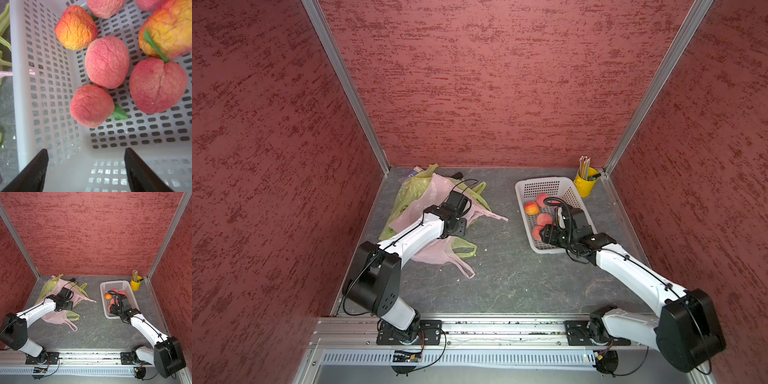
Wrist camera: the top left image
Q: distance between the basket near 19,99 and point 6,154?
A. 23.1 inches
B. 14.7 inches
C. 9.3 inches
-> C
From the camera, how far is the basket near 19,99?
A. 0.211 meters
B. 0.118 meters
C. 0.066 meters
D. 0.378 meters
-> B
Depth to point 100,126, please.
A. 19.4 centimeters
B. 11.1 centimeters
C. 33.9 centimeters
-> A
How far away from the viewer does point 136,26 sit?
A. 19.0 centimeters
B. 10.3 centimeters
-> A
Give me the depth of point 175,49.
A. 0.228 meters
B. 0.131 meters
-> B
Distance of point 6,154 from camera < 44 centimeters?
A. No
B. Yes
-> B
